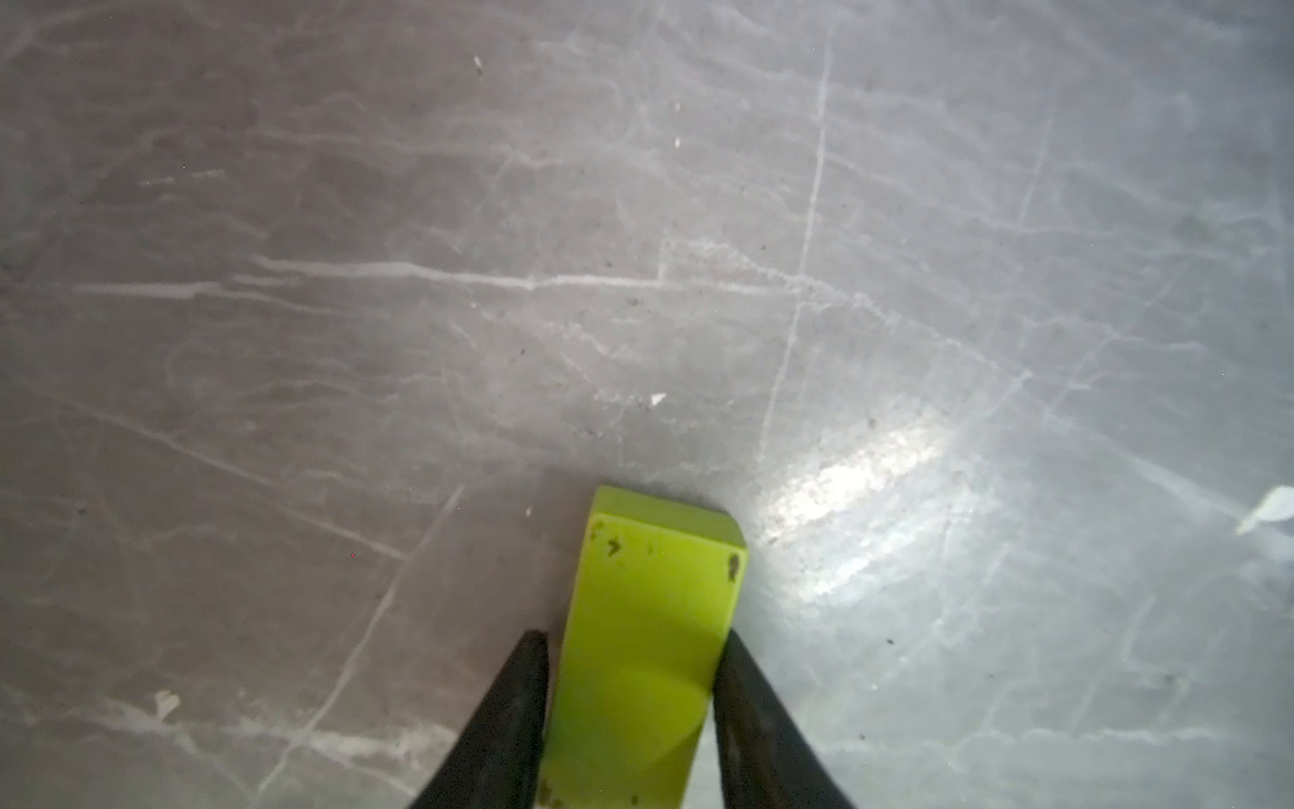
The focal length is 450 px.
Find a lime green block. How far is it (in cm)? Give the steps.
Position in the image: (662, 557)
Edge pixels: (563, 643), (712, 678)
Size in the image = √((712 - 563)² + (678 - 643)²) = 153 px
True size ≈ 2.8 cm
Distance from the camera = focal length · true size / size in the image = 450 · 2.8 / 153 = 8.2 cm
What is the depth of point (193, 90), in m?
0.090
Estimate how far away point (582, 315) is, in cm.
9.3
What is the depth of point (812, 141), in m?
0.087
